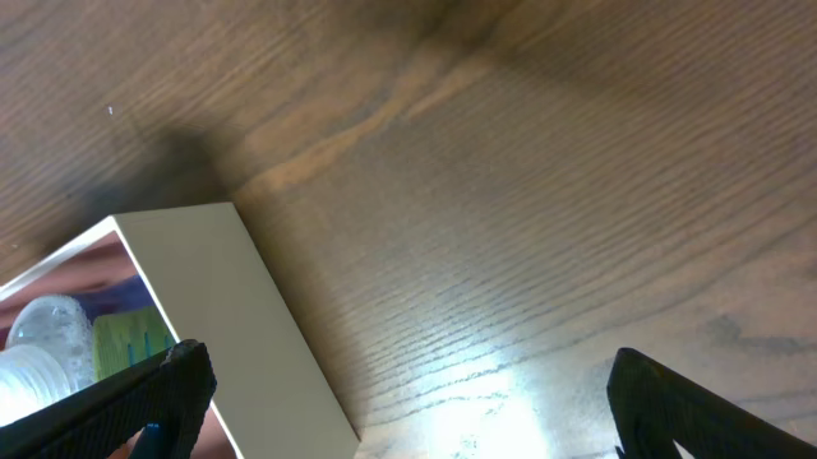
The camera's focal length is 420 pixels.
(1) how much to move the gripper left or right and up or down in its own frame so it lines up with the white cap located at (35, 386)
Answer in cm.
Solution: The alignment correction needed for the white cap located at (35, 386) in gripper coordinates is 16.2 cm to the left and 6.7 cm down.
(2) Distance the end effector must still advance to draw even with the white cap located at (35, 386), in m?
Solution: 0.062 m in the pointing direction.
